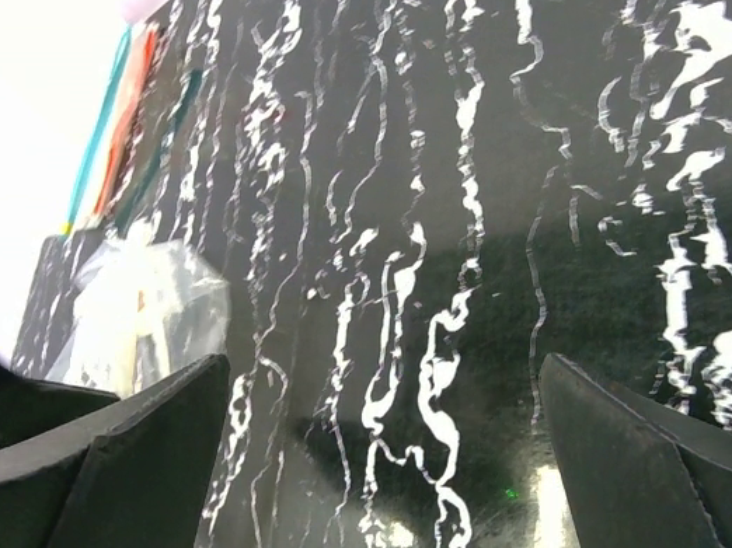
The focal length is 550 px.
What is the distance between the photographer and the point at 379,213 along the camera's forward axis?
0.351m

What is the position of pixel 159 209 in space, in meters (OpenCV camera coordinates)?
(-0.212, -0.066, 0.575)

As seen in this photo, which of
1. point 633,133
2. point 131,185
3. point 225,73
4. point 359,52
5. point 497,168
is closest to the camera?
point 633,133

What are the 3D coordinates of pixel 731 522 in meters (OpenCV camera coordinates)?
(0.045, 0.031, 0.064)

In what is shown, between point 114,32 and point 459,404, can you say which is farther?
point 114,32

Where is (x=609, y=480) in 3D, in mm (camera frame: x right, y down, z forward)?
(46, 39, 101)

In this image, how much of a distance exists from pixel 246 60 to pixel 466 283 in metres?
0.367

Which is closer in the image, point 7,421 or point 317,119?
point 7,421

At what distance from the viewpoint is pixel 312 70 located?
454 millimetres

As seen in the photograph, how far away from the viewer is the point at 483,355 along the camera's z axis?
0.271 m

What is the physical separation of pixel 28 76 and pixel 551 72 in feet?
2.276

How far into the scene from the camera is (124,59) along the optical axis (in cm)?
65.7

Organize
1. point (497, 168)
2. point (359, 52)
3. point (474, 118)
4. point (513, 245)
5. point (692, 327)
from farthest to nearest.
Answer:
point (359, 52) > point (474, 118) > point (497, 168) > point (513, 245) > point (692, 327)

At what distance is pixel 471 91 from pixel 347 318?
0.156 meters

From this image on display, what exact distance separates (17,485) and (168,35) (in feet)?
2.417

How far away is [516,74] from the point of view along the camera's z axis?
0.308m

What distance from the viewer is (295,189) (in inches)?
16.54

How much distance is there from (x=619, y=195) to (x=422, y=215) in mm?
113

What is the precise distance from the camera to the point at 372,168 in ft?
1.206

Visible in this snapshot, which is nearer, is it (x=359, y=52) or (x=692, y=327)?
(x=692, y=327)

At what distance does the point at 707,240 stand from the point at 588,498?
15.1 cm

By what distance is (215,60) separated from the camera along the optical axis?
1.926ft

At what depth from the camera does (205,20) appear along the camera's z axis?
636 mm
